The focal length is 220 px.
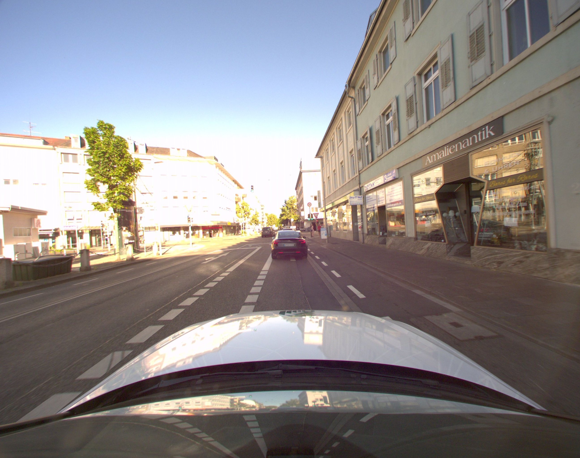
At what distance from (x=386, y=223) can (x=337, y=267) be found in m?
8.06

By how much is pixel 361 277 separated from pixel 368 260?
228 cm

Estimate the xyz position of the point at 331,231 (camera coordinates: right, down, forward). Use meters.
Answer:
(4.40, 0.45, 25.32)

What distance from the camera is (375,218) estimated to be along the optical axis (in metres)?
14.5

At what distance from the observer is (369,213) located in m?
14.6

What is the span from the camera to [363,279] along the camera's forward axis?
6.04m

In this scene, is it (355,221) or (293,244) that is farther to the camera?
(355,221)

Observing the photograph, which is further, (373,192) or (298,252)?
(373,192)

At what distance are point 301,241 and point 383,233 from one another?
5.32 m

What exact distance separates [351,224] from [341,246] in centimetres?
358

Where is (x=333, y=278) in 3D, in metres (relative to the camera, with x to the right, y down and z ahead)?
(1.18, 1.51, 6.52)

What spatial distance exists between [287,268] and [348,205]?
11.5m

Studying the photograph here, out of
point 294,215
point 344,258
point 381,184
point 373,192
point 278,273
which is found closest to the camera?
point 278,273

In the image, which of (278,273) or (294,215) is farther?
(294,215)

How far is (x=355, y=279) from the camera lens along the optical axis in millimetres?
6208

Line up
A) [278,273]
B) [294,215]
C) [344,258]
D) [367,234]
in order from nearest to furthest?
1. [278,273]
2. [344,258]
3. [367,234]
4. [294,215]

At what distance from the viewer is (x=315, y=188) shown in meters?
58.2

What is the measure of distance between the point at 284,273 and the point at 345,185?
13.3 meters

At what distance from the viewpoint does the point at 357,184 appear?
15717 mm

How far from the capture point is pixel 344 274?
22.9ft

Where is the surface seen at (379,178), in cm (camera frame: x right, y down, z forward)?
(466, -267, 1185)

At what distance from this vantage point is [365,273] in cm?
669

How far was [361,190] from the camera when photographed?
49.1 feet
